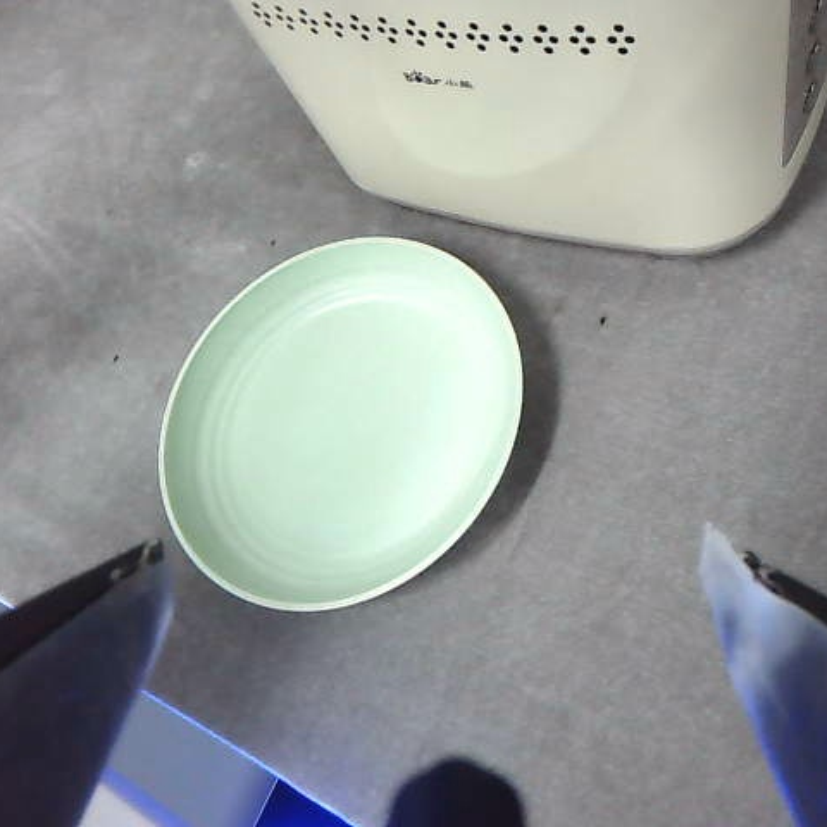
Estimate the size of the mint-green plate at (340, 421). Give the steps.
Real size: about 20.0 cm
Edges: (198, 565), (484, 280)
Size in pixels = sqrt((484 - 198)^2 + (565 - 280)^2) = 404 px
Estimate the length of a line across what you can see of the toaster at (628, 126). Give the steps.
Real size: about 23.5 cm
Edges: (316, 126), (815, 126)
Size in pixels = 815 - 316 = 499 px
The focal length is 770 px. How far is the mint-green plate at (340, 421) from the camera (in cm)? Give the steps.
Distance = focal length * real size / size in pixels = 770 * 20.0 / 404 = 38.1 cm
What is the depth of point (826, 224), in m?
0.367
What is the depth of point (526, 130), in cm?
31.9
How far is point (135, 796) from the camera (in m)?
0.385
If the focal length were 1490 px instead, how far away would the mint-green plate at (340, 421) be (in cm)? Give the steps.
Distance = focal length * real size / size in pixels = 1490 * 20.0 / 404 = 73.8 cm
